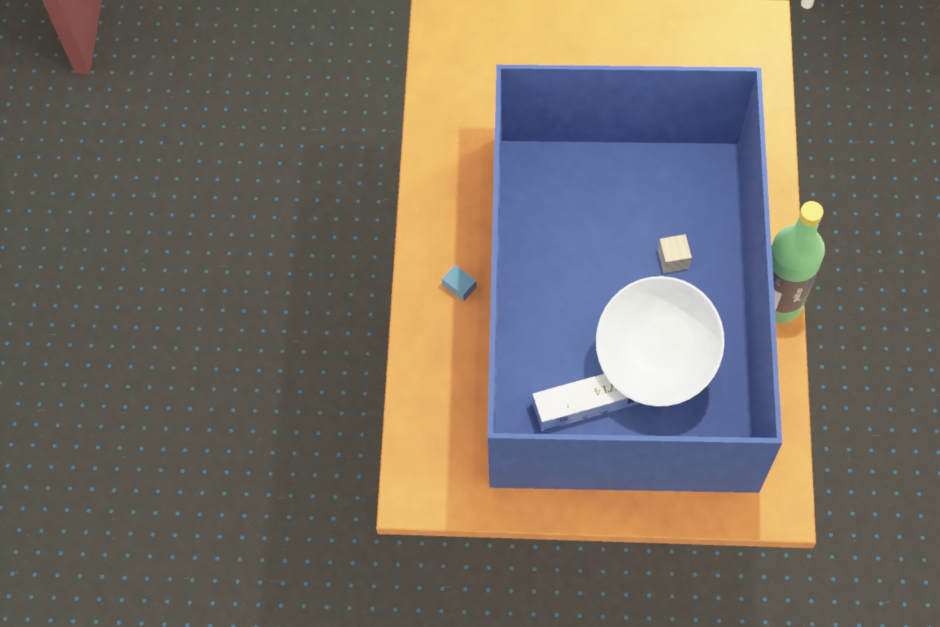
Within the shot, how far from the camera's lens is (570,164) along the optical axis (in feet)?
8.567

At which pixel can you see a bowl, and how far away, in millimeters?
(659, 341), 2414 millimeters

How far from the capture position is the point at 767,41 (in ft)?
8.868

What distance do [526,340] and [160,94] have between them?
159.1 centimetres

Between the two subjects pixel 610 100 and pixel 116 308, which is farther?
pixel 116 308

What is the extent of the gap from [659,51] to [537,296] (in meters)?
0.499

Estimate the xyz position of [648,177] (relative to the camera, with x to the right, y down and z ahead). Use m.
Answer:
(0.289, -0.220, 2.599)

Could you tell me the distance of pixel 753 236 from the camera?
95.88 inches

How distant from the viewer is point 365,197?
361.8cm

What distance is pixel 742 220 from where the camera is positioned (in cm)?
255.1

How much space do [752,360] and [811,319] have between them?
43.11 inches

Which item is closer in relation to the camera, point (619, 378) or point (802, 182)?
point (619, 378)

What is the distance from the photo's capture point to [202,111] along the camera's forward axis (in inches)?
146.45

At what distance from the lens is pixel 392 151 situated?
366.5 cm

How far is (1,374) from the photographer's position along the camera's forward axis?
136.27 inches

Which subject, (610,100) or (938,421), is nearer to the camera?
(610,100)

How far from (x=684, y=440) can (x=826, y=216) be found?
152.5 cm

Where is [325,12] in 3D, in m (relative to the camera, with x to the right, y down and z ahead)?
(-0.343, -0.717, 3.825)
